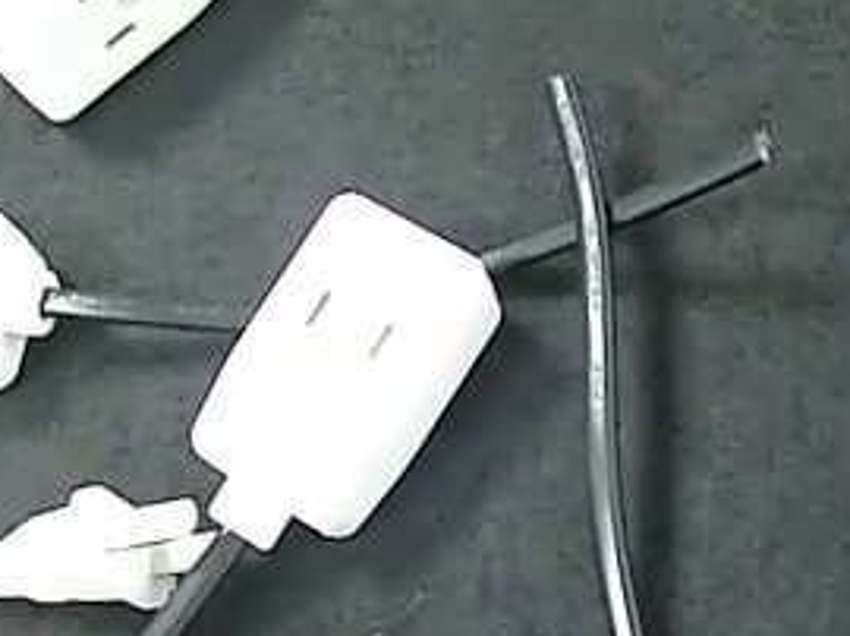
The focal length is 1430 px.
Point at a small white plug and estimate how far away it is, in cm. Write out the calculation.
Position in the image: (102, 546)
Endpoints: (63, 600), (65, 506)
Size in pixels = √((65 − 63)² + (600 − 506)²) = 94 px
Physical size ≈ 1.5 cm
Distance = focal length × physical size / size in pixels = 1430 × 1.5 / 94 = 22.8 cm
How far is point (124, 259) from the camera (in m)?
0.258
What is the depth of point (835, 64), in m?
0.248
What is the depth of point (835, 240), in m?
0.238
